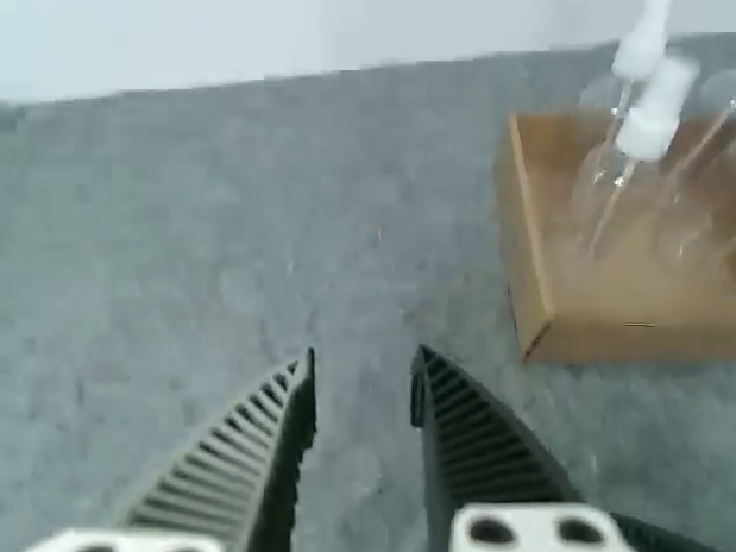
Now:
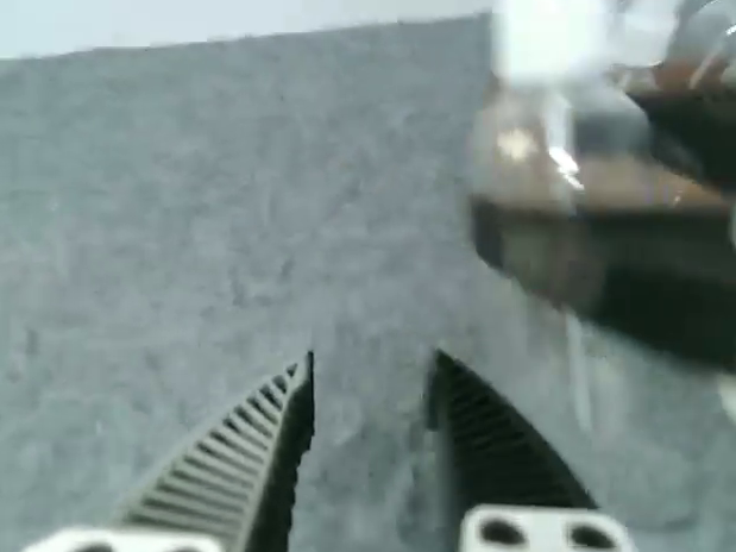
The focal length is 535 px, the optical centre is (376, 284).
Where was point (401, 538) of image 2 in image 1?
out of view
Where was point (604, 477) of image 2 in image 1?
hidden
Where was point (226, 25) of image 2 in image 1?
[249, 64]
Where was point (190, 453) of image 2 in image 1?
on the gripper
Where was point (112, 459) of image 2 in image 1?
hidden
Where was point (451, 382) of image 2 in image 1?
on the gripper
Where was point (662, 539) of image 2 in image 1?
out of view
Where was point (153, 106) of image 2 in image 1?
[182, 150]
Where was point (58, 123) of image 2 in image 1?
[93, 168]
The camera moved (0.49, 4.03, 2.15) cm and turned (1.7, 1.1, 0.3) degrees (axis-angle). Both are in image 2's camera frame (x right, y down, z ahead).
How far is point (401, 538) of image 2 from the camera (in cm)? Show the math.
Match in image 1: out of view, so can't triangulate
Depth ≈ 21.4 cm
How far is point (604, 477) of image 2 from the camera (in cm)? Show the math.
Match in image 1: hidden, so can't triangulate
Depth ≈ 22.4 cm
